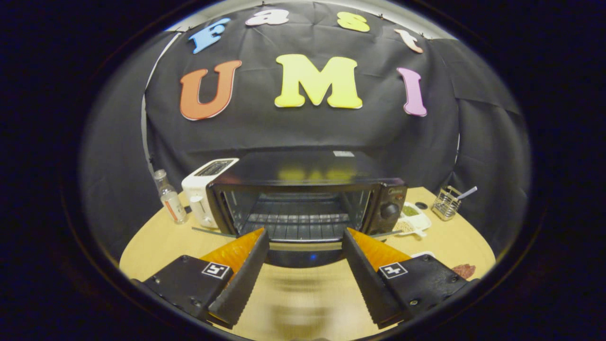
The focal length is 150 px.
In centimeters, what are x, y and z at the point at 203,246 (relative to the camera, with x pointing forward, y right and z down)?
(27.4, -26.5, 21.6)

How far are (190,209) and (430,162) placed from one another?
114.5 centimetres

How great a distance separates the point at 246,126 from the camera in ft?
1.778

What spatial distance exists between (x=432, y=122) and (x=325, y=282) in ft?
2.948

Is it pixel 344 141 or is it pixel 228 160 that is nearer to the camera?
pixel 228 160

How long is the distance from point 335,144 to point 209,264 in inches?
23.30

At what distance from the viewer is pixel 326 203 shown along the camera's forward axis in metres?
0.423

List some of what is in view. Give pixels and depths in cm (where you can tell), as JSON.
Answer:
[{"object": "toaster oven", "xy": [307, 199], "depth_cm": 44.4}, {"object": "worktop", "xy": [161, 241]}]

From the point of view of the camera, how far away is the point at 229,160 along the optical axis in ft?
1.558

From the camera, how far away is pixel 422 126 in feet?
1.860

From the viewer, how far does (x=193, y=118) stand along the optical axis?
0.488 m

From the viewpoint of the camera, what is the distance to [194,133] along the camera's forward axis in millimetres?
511

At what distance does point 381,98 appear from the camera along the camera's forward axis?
532 mm

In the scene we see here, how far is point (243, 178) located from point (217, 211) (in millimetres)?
86

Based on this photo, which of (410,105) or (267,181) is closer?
(267,181)

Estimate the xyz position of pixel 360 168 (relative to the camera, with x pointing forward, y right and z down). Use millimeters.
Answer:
(283, 104, -8)

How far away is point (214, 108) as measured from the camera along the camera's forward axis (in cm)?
49.3

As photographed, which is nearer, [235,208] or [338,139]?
[235,208]
